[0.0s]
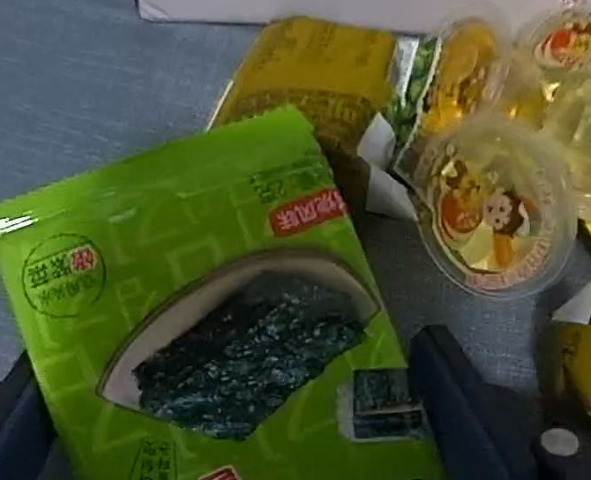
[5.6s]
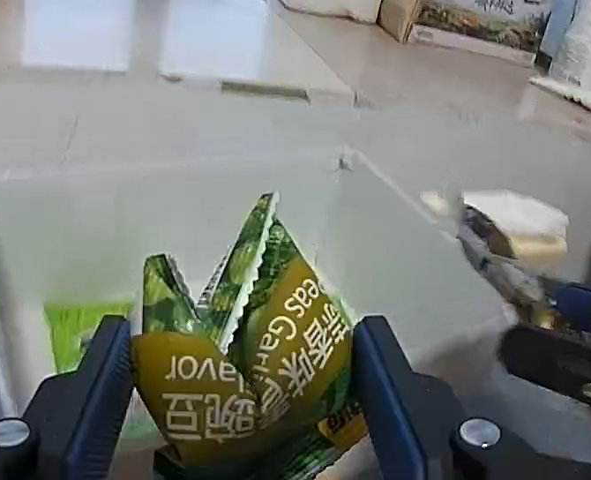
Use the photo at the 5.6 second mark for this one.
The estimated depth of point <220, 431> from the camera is 4.3 inches.
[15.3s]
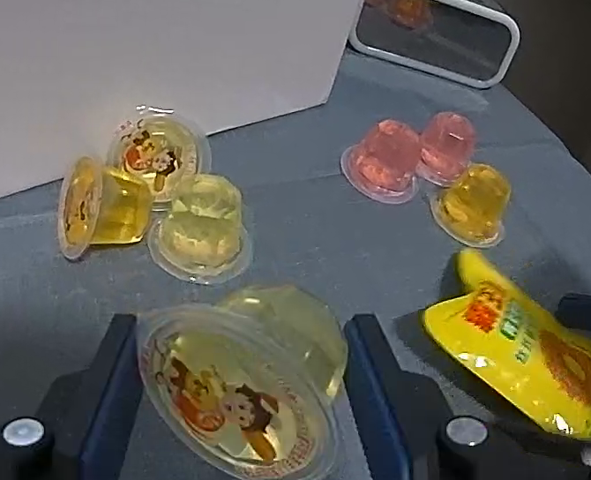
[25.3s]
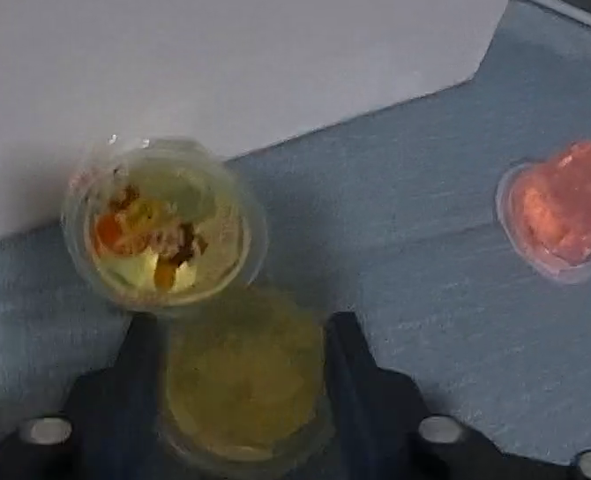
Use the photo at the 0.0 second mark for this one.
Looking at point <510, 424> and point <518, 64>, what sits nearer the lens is point <510, 424>.
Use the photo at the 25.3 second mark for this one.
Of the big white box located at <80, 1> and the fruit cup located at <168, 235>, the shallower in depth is the big white box.
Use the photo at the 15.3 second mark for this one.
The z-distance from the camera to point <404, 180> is 11.6 inches.
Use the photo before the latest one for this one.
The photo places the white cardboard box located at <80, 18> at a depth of 7.4 inches.
